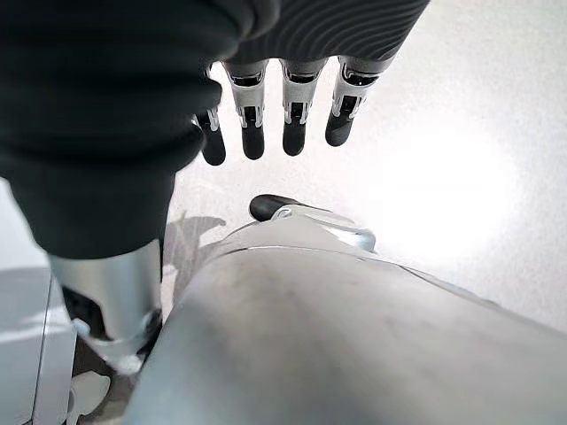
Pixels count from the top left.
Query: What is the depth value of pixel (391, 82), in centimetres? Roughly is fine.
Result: About 55 centimetres
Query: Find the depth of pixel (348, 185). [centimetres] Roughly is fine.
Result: About 56 centimetres
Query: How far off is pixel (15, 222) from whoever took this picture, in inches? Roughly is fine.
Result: About 15 inches
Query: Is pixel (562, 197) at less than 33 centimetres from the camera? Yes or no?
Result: No
